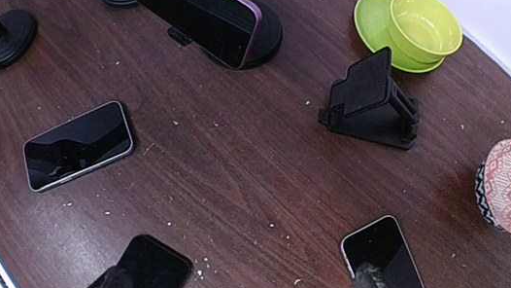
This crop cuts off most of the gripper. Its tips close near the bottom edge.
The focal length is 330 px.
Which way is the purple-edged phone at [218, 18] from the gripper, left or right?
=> Left, that's it.
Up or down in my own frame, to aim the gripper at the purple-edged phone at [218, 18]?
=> It's up in the gripper's frame.
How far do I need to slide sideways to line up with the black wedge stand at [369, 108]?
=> Just about 12.9 cm to the right.
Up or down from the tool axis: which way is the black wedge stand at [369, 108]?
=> The gripper should go down.
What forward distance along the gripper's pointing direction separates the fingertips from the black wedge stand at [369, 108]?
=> Around 21.8 cm forward.
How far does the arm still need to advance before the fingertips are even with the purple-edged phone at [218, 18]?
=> 21.7 cm ahead.
